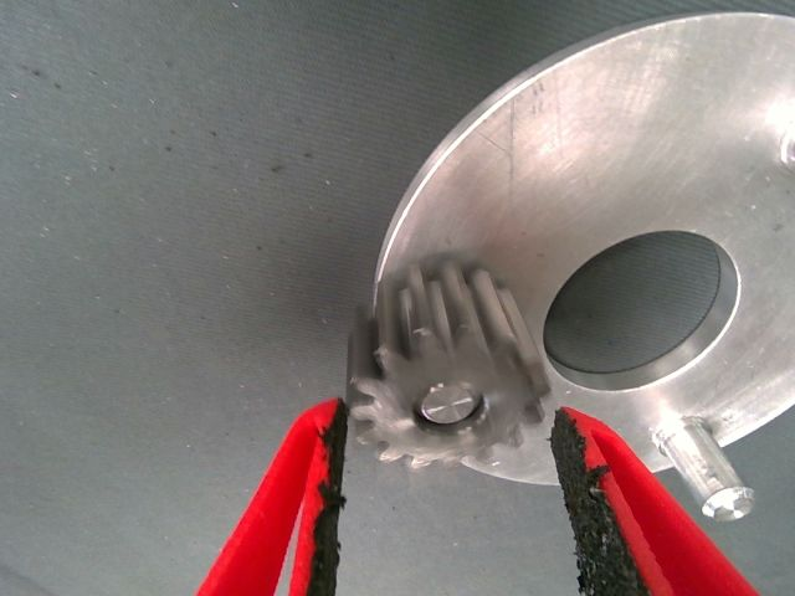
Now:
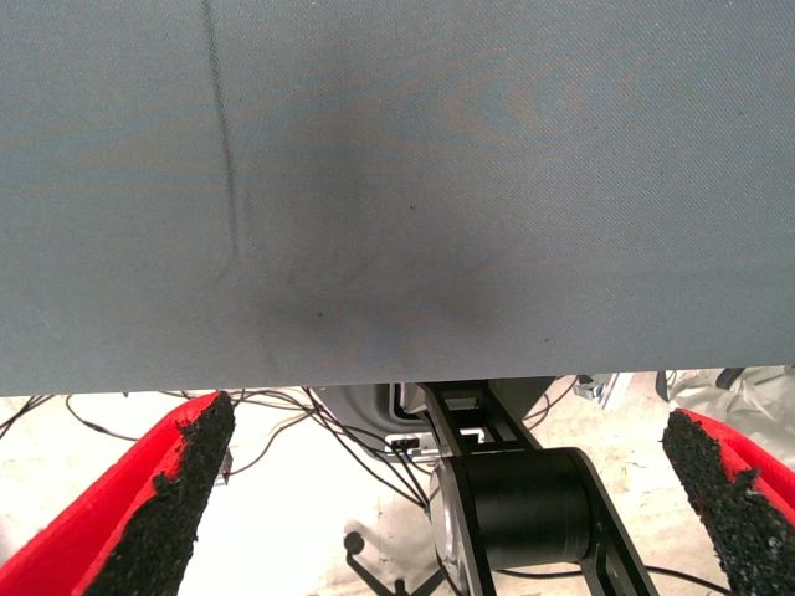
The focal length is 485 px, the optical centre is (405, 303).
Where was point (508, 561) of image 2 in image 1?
out of view
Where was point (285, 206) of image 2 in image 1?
out of view
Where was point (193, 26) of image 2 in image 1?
out of view
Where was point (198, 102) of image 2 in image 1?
out of view
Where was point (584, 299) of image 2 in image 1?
out of view
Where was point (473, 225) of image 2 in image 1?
out of view
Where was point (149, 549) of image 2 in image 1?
on the gripper
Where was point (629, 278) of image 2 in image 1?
out of view
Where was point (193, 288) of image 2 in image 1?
out of view
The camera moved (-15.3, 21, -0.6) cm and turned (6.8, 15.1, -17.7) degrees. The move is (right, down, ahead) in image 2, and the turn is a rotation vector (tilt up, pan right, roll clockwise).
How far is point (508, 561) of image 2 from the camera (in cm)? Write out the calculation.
In image 1: out of view, so can't triangulate
Estimated depth ≈ 50.0 cm
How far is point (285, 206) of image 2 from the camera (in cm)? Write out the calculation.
In image 1: out of view, so can't triangulate
Estimated depth ≈ 18.6 cm
